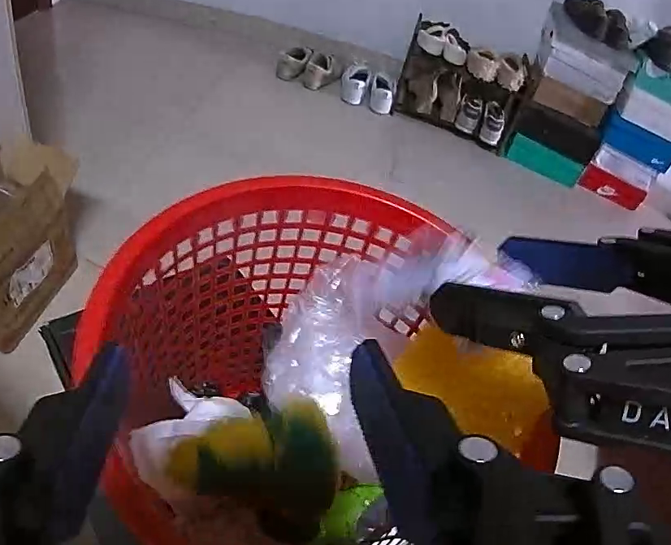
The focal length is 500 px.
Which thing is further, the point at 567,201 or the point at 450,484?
the point at 567,201

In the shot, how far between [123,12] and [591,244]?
2.08 metres

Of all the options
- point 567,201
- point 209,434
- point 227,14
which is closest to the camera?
point 209,434

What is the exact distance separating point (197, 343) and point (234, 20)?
174.7cm

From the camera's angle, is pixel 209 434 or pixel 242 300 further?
pixel 242 300

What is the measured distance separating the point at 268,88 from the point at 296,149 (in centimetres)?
32.1

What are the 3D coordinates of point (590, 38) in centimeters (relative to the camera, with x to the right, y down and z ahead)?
(82.7, -67.9, 128.3)

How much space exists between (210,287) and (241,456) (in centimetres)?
10.5

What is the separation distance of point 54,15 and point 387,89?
1379 mm

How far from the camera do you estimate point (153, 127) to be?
1.28 m

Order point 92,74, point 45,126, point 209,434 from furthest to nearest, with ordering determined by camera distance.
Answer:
point 92,74 → point 45,126 → point 209,434

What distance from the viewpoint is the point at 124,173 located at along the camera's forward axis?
1.15 meters

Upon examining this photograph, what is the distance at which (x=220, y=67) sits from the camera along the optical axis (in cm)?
155.5

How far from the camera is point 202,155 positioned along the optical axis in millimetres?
1253

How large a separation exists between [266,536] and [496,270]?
134 millimetres

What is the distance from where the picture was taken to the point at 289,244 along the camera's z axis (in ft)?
0.89

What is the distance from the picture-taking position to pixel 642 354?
0.335 feet

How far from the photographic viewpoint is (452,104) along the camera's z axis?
59.55 inches

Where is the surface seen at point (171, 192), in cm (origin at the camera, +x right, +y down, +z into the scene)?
(-38.9, -19.0, 114.1)

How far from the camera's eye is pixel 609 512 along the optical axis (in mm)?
63

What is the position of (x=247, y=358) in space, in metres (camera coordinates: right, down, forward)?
(-0.057, 0.057, 0.323)

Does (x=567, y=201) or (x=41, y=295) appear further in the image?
(x=567, y=201)

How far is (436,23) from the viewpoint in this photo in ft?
4.96
